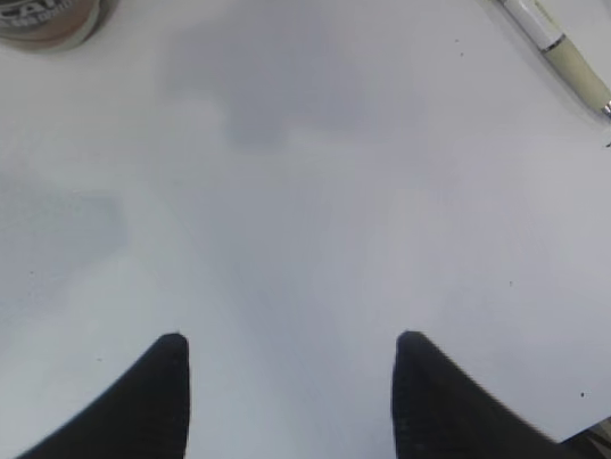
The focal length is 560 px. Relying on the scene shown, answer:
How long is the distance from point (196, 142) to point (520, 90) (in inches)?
6.17

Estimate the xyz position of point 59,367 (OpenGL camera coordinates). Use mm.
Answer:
(-107, -60, -241)

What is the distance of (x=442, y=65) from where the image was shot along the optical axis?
266mm

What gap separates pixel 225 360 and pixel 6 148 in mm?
131

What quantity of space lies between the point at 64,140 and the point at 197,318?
0.096m

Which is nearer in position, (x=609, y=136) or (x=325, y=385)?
(x=325, y=385)

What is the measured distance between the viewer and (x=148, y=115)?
241 millimetres

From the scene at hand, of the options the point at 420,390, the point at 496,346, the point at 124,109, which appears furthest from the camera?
the point at 496,346

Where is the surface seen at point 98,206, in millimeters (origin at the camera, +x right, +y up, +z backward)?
(-90, 10, -240)

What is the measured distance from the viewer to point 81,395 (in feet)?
0.798

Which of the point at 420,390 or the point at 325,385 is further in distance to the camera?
the point at 325,385

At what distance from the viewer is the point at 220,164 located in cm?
24.9

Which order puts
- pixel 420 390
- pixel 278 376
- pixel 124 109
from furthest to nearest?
pixel 278 376 → pixel 124 109 → pixel 420 390

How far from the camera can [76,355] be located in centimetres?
24.2

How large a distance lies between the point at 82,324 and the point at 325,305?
0.109 m

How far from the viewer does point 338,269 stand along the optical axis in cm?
26.3

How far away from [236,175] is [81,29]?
0.280 feet

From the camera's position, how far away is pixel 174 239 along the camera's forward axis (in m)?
0.247

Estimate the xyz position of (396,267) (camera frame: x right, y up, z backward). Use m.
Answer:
(0.043, -0.018, -0.268)

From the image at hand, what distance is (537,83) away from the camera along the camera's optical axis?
27.6cm

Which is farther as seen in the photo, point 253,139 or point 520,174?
point 520,174

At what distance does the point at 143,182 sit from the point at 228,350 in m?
0.084

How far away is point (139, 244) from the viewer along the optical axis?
244mm
